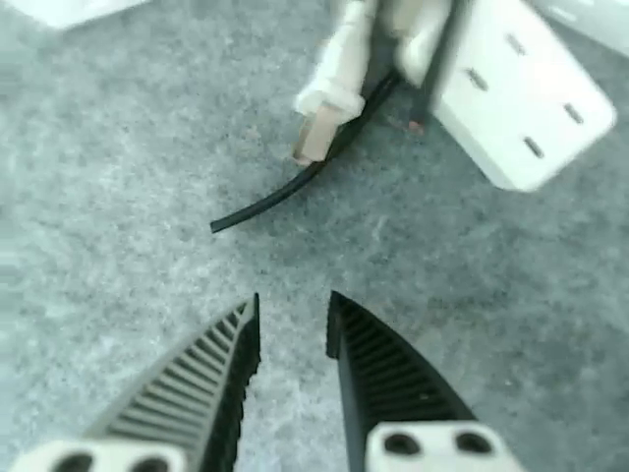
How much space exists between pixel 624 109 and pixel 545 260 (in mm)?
43

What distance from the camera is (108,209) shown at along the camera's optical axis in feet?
0.438

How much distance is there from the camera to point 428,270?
123 mm

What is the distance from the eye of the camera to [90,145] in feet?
0.433

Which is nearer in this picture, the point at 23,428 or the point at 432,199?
the point at 432,199

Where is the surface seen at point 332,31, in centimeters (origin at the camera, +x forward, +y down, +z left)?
(12.1, -5.4, -0.8)

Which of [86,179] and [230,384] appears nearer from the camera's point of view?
[230,384]

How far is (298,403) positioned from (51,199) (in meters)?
0.096

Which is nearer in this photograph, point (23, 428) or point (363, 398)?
point (363, 398)

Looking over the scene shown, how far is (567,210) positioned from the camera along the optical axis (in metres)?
0.118

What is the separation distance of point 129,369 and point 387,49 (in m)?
0.120

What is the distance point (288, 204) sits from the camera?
126 millimetres

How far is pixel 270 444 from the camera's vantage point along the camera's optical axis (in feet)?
0.439

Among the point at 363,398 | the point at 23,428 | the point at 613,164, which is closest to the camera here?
the point at 363,398

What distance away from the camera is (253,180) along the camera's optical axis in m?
0.127

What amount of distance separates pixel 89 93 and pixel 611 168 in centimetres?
14.5

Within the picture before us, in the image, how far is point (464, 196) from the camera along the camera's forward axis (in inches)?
4.75

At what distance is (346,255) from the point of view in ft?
0.412

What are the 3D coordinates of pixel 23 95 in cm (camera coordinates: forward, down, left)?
(13.3, -4.0, 8.4)

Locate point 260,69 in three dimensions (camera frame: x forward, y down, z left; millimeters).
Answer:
(124, -45, 12)

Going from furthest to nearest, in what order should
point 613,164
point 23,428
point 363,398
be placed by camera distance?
point 23,428
point 613,164
point 363,398

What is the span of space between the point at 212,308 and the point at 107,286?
0.110 feet

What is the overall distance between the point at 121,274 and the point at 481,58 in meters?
0.113
